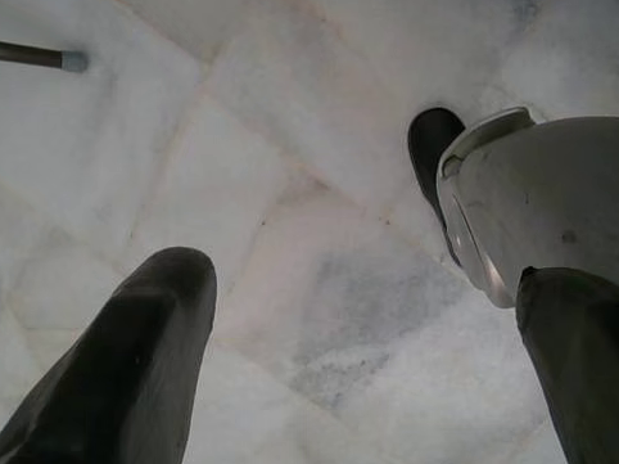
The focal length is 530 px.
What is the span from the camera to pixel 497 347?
2.081 ft

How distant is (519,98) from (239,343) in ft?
1.482

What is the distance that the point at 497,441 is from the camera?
2.157 ft

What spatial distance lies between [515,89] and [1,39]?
62.2cm

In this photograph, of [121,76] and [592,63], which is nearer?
[592,63]

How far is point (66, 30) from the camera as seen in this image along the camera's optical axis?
2.112 feet

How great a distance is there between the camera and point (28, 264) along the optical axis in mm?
718

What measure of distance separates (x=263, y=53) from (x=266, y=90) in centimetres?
4.2

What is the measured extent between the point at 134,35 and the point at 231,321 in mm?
372

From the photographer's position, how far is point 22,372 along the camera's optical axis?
75.6 centimetres

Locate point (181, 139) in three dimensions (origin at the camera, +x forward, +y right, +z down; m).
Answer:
(0.649, -0.156, -0.114)

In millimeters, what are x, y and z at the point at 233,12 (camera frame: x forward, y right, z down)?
(609, -88, -255)

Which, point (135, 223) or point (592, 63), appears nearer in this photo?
point (592, 63)

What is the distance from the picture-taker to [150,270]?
0.086m

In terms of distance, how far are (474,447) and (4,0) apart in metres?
0.805

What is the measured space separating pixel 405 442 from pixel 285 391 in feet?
0.547

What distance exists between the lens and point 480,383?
647 millimetres

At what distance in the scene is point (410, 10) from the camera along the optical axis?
57.9 cm

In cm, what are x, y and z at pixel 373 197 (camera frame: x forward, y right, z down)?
(62.6, 7.7, -4.2)

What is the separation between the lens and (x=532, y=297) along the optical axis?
0.095 meters

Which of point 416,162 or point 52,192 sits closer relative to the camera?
point 416,162
